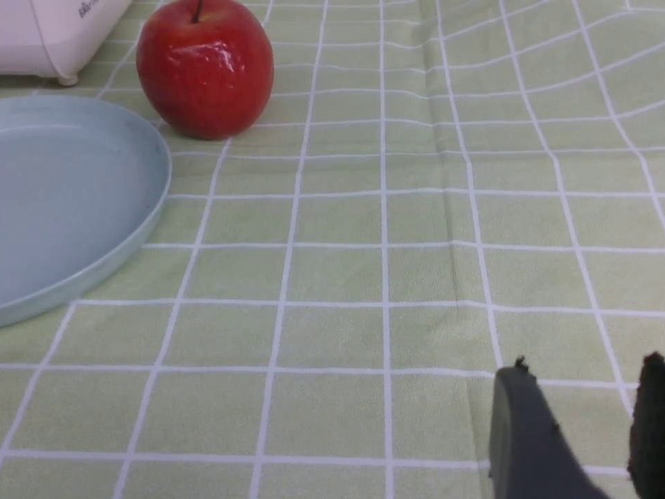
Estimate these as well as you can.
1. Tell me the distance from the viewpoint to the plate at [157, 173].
Maybe 350mm.
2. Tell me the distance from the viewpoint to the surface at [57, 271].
Maybe 305mm.
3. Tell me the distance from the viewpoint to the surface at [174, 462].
Maybe 231mm.
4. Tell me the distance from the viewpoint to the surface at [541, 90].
Maybe 419mm.
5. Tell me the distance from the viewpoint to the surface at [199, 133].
Maybe 384mm.
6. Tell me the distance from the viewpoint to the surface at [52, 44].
Maybe 402mm.
